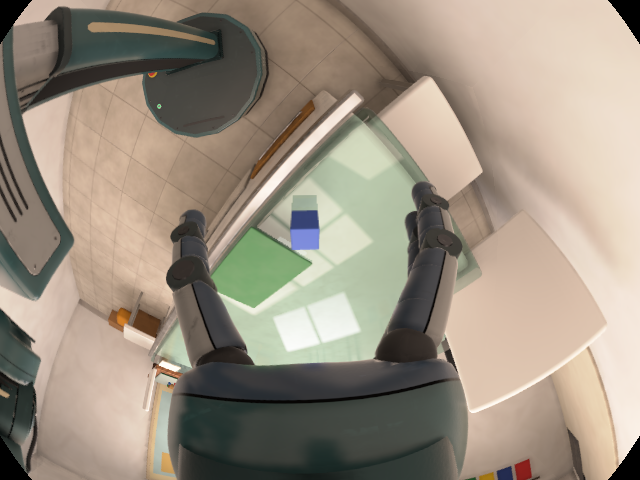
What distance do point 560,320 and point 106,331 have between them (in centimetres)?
446.0

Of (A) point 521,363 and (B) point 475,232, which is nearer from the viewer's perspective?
(A) point 521,363

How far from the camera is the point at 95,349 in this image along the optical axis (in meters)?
1.856

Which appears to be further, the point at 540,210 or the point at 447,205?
the point at 540,210

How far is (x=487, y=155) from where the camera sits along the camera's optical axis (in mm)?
717

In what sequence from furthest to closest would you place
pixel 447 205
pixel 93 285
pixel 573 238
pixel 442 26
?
pixel 93 285 → pixel 573 238 → pixel 442 26 → pixel 447 205

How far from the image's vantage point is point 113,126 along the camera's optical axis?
0.811 m

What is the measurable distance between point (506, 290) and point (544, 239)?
188 mm

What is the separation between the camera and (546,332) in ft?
1.010

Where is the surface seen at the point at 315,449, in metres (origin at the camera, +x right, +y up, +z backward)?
(-0.001, -0.032, -0.024)

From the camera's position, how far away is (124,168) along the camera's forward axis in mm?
1002

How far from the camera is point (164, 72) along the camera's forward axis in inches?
21.80

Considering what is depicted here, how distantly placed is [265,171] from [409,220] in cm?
65.2

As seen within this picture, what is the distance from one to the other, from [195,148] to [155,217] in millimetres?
635

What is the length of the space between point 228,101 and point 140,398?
388.8 cm

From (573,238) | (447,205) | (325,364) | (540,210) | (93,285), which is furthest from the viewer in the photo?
(93,285)

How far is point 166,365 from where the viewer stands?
990mm

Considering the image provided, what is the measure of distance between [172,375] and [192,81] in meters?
2.442

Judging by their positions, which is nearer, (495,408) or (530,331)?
(530,331)

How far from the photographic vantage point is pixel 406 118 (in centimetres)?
57.3

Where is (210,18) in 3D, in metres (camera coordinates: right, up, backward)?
(-0.387, 0.783, -0.452)

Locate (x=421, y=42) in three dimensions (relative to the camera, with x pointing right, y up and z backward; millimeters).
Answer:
(316, 615, -461)

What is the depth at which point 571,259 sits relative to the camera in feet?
1.366
